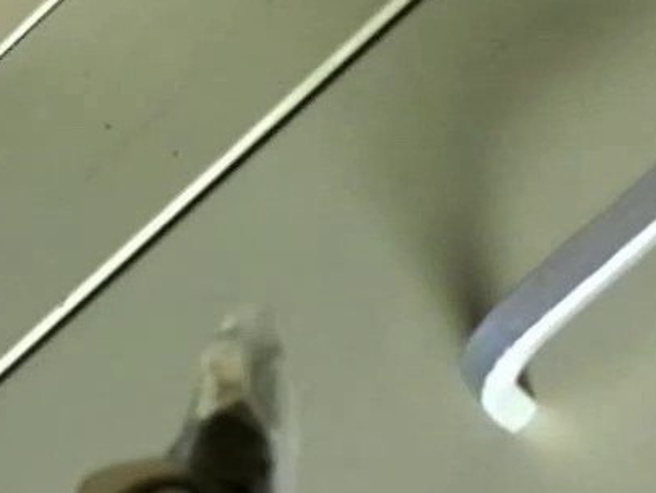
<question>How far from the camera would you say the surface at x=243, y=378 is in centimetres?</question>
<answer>around 14.4 cm</answer>
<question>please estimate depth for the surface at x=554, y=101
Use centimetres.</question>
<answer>around 24.4 cm</answer>
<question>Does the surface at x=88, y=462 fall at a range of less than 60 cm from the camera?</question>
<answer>yes</answer>
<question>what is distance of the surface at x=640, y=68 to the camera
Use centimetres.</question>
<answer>around 23.9 cm</answer>
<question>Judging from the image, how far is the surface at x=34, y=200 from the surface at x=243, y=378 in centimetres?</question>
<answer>around 16.7 cm</answer>
